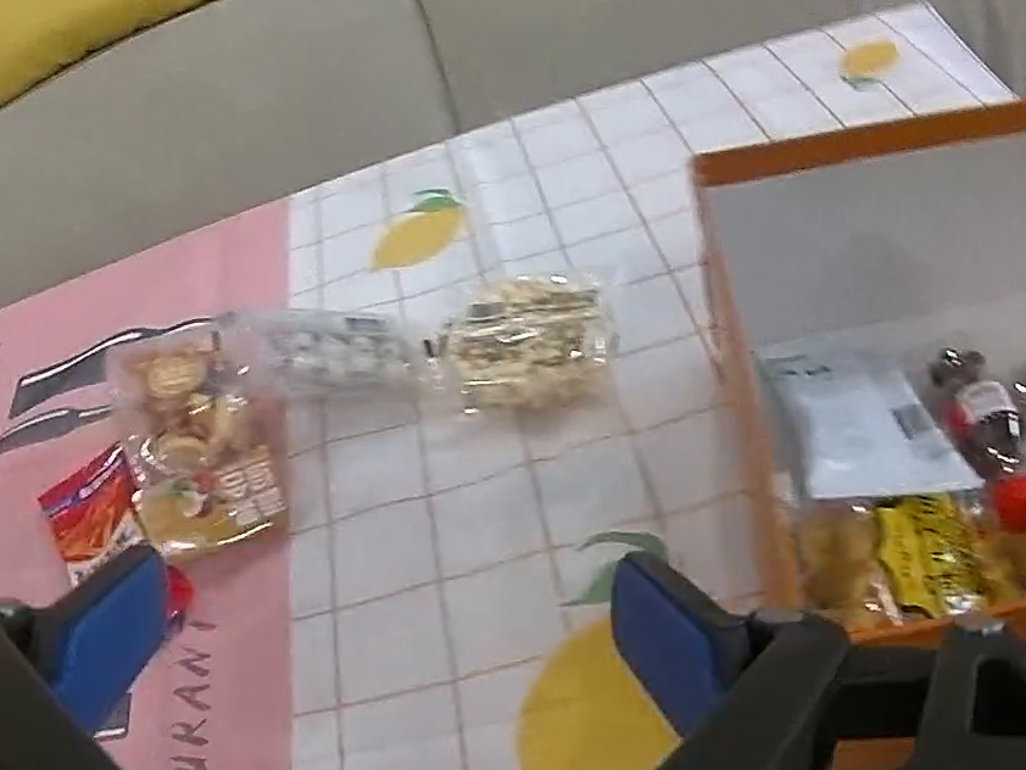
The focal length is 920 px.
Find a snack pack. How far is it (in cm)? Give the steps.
Location: (193, 409)
Endpoints: (129, 455), (266, 424)
Span in pixels = √((266 - 129)² + (455 - 424)²) = 140 px
True span ≈ 7.0 cm
Depth = focal length · true span / span in pixels = 920 · 7.0 / 140 = 46.0 cm
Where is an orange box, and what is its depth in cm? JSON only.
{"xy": [808, 239], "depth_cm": 36.2}
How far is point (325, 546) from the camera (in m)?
0.421
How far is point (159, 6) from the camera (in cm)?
99.5
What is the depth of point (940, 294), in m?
0.374
